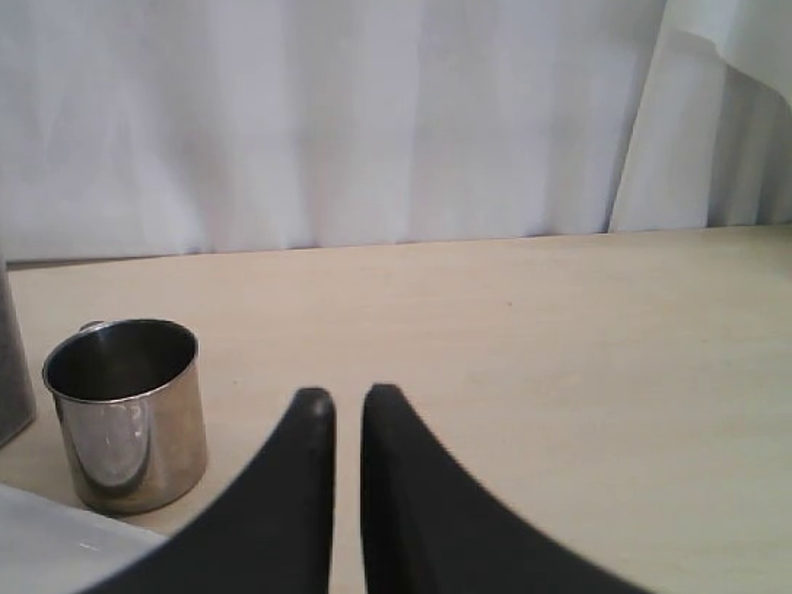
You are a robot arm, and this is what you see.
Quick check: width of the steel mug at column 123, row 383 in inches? roughly 3.0 inches
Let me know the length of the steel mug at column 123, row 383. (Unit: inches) Maybe 4.3 inches.
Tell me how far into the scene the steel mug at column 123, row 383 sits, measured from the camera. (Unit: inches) Estimated at 17.4 inches.
